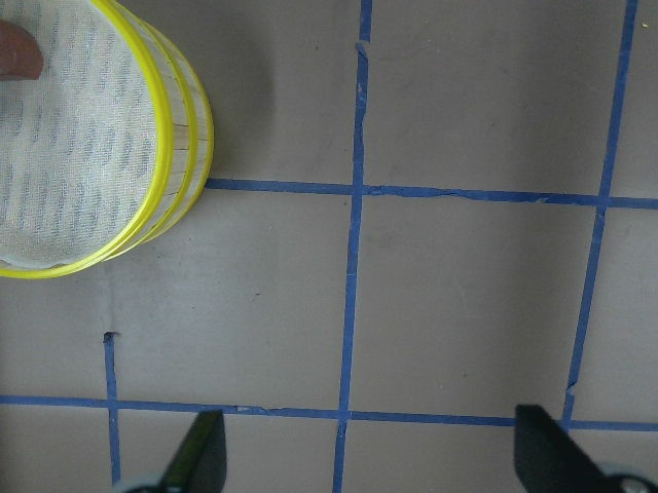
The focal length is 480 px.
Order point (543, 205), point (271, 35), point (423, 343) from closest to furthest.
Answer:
point (271, 35) → point (543, 205) → point (423, 343)

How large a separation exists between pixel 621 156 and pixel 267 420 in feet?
1.439

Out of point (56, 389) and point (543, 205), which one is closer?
point (543, 205)

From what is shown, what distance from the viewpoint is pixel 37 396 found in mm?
505

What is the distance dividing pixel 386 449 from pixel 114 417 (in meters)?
0.292

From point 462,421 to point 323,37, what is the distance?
408 mm

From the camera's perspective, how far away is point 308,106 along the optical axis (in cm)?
44.2

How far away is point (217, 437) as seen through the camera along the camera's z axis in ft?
0.448

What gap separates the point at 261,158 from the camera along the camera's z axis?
1.484 feet

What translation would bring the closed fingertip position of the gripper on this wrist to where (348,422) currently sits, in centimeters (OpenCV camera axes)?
(0.6, 13.0, 34.8)

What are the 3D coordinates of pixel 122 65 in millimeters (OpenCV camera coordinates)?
(-152, -133, 349)

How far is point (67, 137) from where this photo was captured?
36.5cm

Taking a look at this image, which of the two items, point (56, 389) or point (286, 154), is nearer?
point (286, 154)

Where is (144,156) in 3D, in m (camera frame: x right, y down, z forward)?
(-0.143, -0.069, 0.366)

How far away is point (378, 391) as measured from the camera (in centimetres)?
50.0

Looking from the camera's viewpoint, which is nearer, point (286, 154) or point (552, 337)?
point (286, 154)

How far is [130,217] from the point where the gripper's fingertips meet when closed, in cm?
28.4

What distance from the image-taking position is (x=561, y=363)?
49.2cm

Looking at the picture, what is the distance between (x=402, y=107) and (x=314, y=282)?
0.617 feet

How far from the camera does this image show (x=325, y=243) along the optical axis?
0.469 meters

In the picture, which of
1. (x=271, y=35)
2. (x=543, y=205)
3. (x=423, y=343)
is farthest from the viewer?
(x=423, y=343)

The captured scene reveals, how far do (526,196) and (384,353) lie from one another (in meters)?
0.209

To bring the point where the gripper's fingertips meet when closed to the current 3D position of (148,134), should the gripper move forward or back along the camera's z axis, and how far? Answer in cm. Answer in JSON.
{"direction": "forward", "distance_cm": 20.1}

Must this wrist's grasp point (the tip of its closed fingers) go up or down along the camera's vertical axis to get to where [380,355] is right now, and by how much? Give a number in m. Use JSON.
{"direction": "down", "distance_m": 0.055}

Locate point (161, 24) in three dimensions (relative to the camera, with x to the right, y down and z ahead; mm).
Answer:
(-152, -200, 429)

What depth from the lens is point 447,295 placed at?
478 mm

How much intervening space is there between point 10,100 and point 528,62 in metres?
0.432
